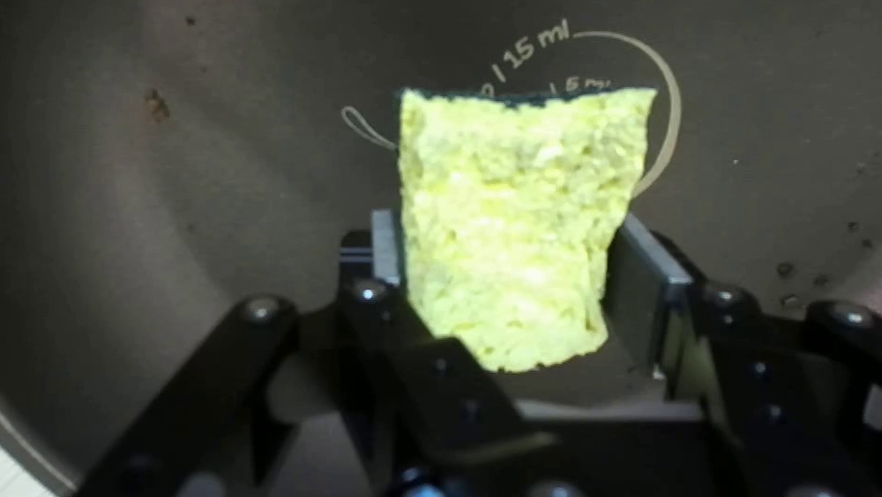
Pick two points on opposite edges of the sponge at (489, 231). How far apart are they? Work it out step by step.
Actual span: about 4.8 cm
Edge pixels: (403, 232), (616, 230)
Span in pixels = sqrt((616 - 403)^2 + (232 - 230)^2) = 213 px
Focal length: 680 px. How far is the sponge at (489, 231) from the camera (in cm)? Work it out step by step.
Distance from the camera = focal length * actual span / span in pixels = 680 * 4.8 / 213 = 15.3 cm
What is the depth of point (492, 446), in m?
0.083
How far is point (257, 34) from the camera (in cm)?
17.4
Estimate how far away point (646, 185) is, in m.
0.200
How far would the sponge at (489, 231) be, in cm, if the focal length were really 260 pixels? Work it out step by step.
Distance from the camera = focal length * actual span / span in pixels = 260 * 4.8 / 213 = 5.9 cm
